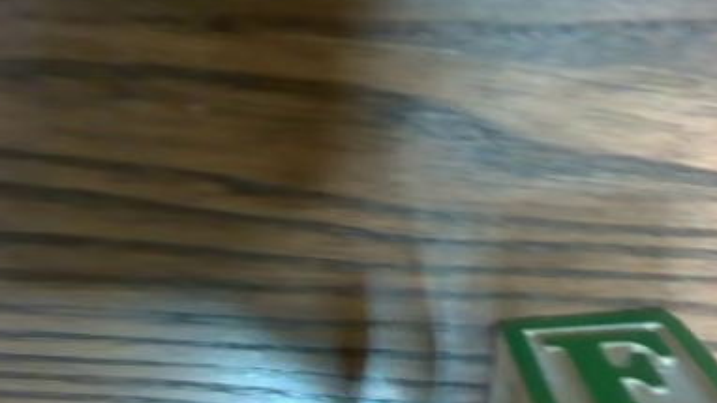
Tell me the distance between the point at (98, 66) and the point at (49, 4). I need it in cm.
0.8 centimeters.
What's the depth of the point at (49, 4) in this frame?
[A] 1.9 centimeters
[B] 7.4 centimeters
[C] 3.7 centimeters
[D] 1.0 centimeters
B
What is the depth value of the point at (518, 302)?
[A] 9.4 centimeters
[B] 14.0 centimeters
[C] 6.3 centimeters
A
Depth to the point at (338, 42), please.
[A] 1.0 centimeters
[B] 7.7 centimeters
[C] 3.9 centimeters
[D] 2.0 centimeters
B
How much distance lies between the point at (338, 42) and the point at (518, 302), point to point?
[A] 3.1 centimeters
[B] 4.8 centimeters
B
